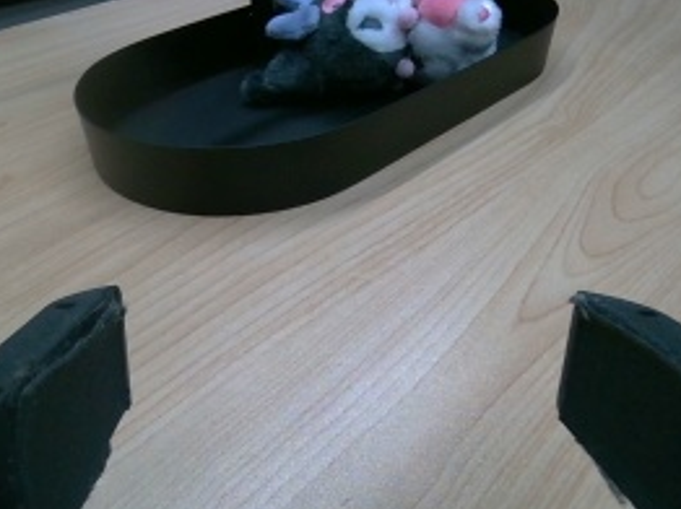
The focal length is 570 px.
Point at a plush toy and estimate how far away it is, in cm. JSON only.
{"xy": [456, 32], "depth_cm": 27.7}
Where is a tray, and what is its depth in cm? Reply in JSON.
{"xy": [198, 154], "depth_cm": 21.4}
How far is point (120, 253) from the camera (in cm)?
21.9
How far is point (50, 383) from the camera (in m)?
0.07
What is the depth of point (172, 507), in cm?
13.9
